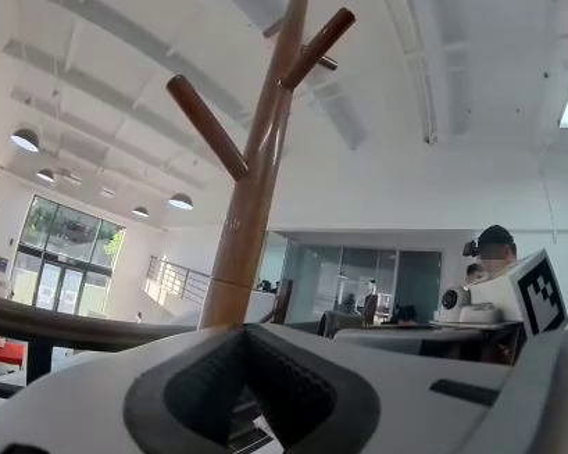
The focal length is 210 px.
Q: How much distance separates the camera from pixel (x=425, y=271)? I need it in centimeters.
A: About 390.4cm.
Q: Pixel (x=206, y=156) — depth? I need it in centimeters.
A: About 430.5cm.
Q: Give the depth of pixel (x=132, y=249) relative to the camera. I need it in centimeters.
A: About 519.3cm.
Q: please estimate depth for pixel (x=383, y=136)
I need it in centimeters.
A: About 307.7cm.
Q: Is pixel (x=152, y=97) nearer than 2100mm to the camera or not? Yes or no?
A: No.
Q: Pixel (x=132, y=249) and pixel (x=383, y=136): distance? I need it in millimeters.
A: About 6749mm.
